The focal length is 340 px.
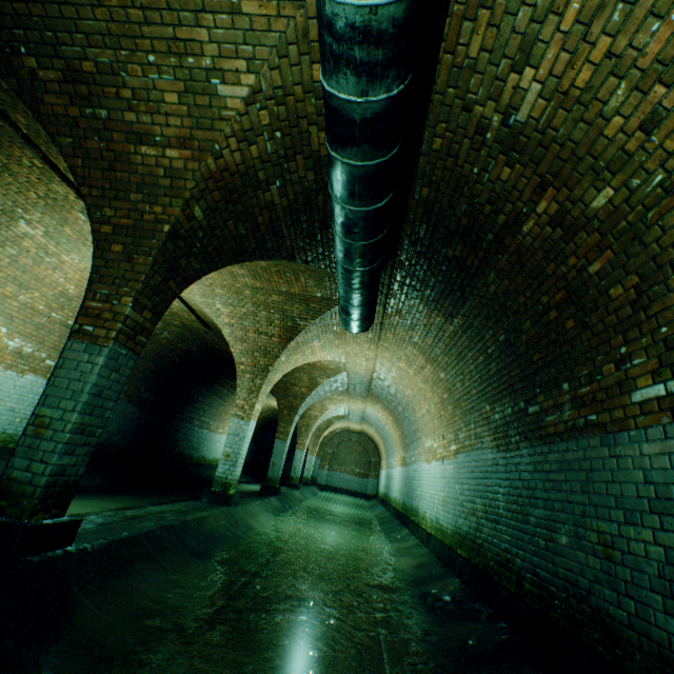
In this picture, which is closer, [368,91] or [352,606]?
[368,91]

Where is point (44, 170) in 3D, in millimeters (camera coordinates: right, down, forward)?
(-4187, -2391, 4828)

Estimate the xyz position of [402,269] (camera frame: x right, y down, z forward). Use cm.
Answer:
(108, -111, 552)

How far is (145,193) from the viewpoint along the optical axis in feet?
11.7

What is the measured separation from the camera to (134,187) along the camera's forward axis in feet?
11.7

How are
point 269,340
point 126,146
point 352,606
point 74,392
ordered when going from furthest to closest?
point 269,340 → point 352,606 → point 126,146 → point 74,392

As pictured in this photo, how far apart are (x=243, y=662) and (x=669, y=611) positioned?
3.06 metres

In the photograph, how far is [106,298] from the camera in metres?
3.51

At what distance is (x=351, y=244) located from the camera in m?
3.69

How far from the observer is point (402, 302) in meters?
6.45

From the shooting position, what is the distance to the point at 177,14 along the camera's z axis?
278 cm

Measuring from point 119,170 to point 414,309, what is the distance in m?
4.87

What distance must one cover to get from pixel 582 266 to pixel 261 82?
3.30m

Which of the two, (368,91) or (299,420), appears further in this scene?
(299,420)

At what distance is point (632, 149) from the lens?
2305 mm

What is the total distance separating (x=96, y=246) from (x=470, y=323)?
5020 mm

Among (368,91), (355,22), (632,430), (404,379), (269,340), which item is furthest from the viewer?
(404,379)

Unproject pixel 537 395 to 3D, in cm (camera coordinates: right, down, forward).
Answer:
(231, 67, 387)

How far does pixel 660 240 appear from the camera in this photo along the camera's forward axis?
7.55 feet

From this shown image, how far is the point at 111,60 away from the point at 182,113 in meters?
0.73

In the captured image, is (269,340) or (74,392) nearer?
(74,392)

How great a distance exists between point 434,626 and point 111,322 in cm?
486

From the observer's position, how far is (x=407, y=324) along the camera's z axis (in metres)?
7.11
